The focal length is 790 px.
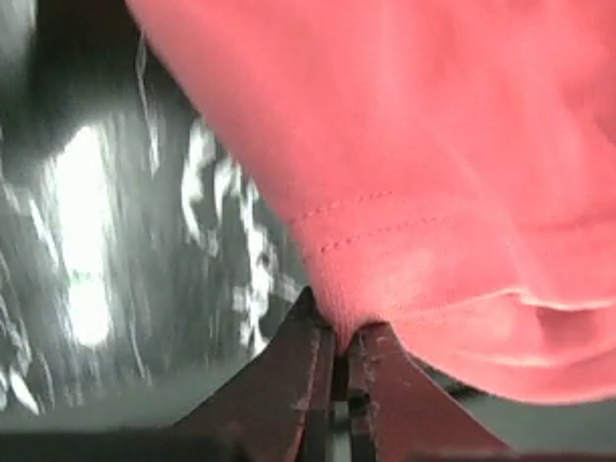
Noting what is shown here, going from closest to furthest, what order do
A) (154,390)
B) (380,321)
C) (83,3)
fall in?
1. (380,321)
2. (83,3)
3. (154,390)

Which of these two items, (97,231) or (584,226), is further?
(97,231)

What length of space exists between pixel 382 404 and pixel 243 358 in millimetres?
194

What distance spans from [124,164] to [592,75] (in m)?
0.142

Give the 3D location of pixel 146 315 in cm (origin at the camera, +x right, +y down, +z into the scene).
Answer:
(-5.2, 2.7, 25.9)

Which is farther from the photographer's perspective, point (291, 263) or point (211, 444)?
point (291, 263)

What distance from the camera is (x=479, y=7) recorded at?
0.753 feet

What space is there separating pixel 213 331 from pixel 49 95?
3.77 inches

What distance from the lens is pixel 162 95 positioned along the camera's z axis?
0.781 feet

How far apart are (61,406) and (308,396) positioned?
0.185 metres

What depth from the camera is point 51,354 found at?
0.818ft

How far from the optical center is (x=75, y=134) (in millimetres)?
230

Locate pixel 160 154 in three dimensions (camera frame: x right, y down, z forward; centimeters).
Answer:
(-4.5, -2.4, 24.4)

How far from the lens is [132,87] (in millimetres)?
233

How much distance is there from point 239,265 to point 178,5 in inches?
4.19

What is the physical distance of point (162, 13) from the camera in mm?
184

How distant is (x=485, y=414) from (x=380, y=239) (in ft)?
0.761

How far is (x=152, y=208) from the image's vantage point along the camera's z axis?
248 mm

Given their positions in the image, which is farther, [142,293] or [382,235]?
[142,293]

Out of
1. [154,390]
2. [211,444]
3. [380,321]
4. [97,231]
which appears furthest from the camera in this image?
[154,390]

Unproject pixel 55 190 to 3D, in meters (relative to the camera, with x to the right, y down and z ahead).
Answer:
(-0.073, -0.012, 0.233)

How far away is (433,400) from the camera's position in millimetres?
92

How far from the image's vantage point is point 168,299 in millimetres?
261
